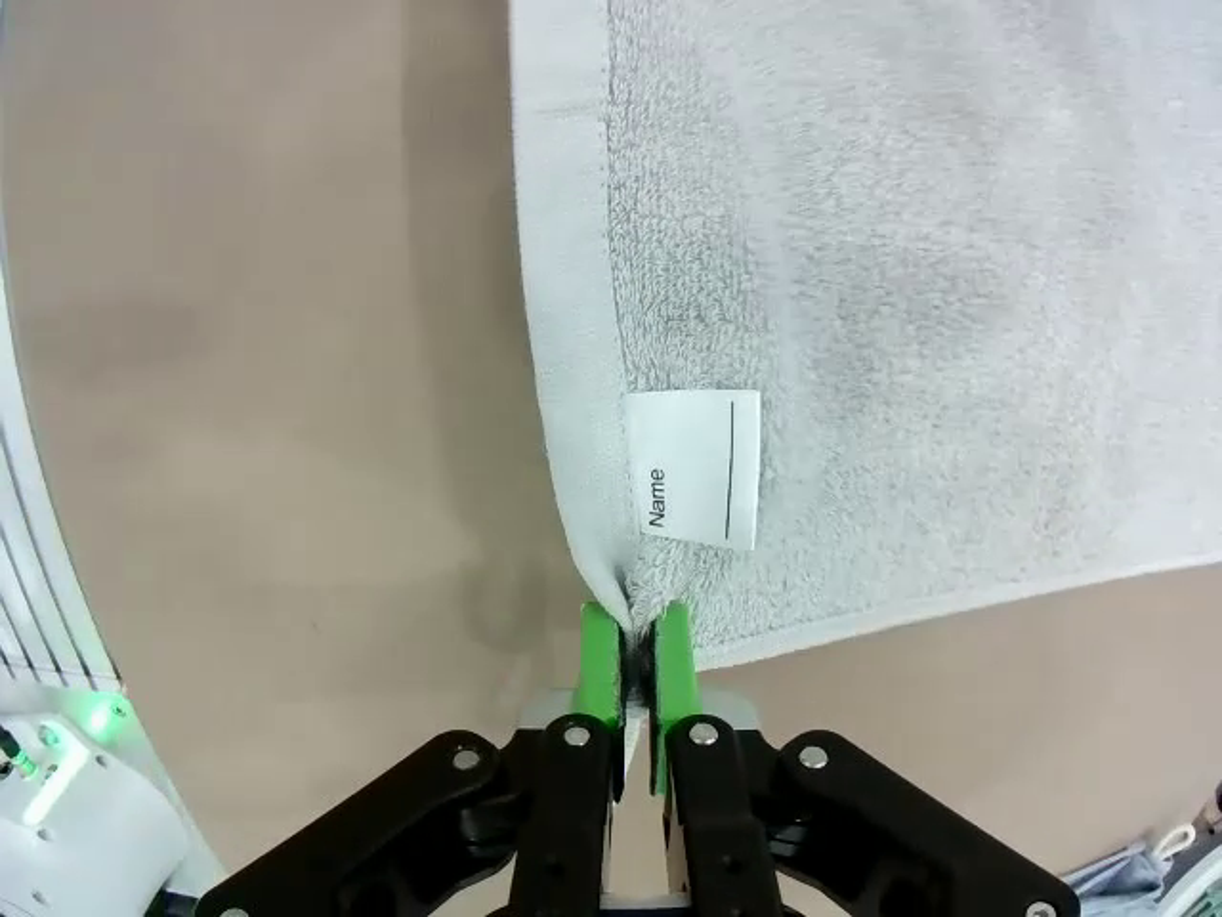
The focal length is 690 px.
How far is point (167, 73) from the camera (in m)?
0.123
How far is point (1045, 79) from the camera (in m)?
0.125
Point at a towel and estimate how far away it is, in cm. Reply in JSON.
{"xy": [915, 287], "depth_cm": 14.4}
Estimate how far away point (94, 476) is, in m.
0.162
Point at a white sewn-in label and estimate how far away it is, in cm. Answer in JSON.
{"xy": [695, 469], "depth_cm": 15.5}
